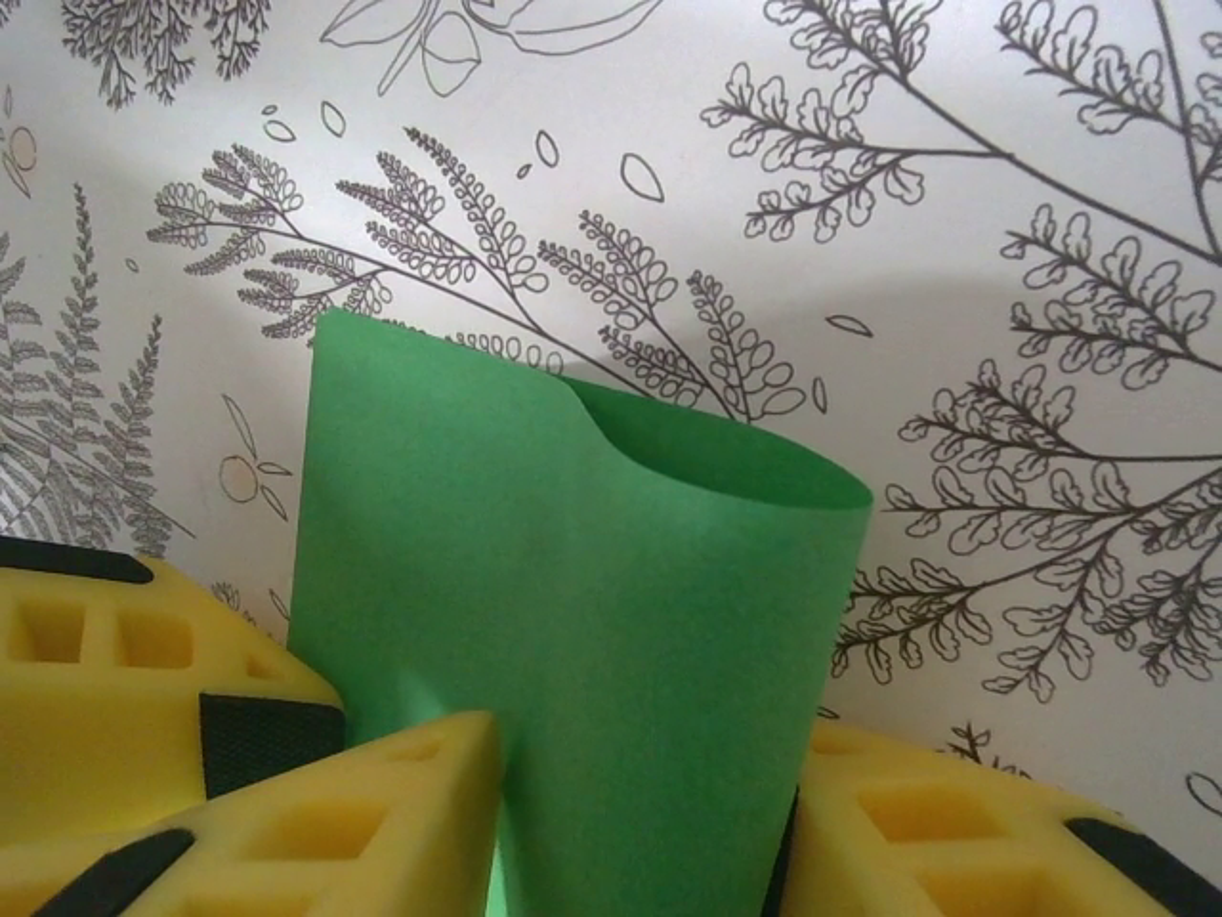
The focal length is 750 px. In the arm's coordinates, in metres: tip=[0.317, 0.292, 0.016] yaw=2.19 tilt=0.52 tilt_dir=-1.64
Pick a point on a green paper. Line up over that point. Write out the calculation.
Green paper: at (604, 568)
Where the gripper would land: (626, 742)
Gap right in the picture ≈ 0.006 m, after correcting for the viewing angle (in raw pixels, the point is left of the landing spot)
Gap up in the picture ≈ 0.028 m
Picture right, in the arm's axes = (cos(yaw), sin(yaw)) = (cos(2.19), sin(2.19)) = (-0.580, 0.814)
Picture up, in the arm's axes = (-sin(yaw), cos(yaw)) = (-0.814, -0.580)
Move = gap right × picture right + gap up × picture up = 0.006 × (-0.580, 0.814) + 0.028 × (-0.814, -0.580) = (-0.026, -0.011) m
Goal = tip + move = (0.317, 0.292) + (-0.026, -0.011) = (0.291, 0.281) m
Distance to move = √((-0.026)² + (-0.011)²) = 0.028 m
Lined up to begin with (within 0.02 m)? 0.028 ≥ 0.02, so no
